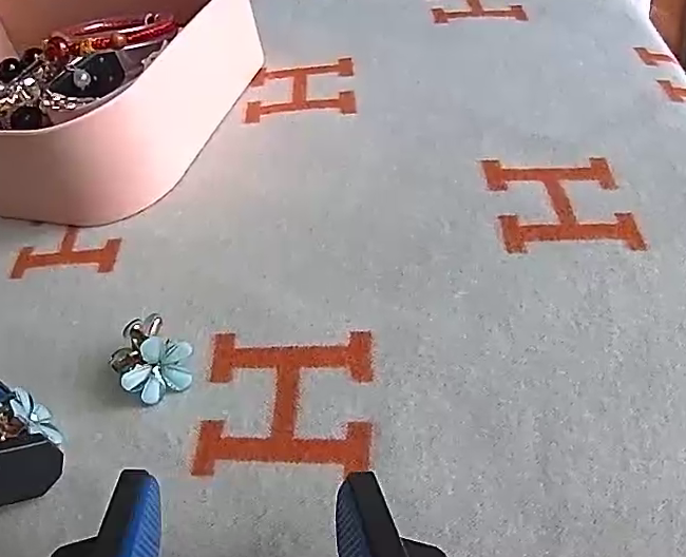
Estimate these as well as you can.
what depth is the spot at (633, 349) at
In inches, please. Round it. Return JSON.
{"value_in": 7}
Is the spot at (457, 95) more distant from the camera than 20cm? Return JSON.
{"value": true}
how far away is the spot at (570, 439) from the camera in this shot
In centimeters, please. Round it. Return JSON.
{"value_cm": 15}
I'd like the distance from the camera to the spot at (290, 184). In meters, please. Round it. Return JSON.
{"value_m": 0.23}
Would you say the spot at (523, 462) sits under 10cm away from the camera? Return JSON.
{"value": false}
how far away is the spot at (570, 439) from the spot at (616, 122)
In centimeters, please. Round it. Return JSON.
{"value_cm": 13}
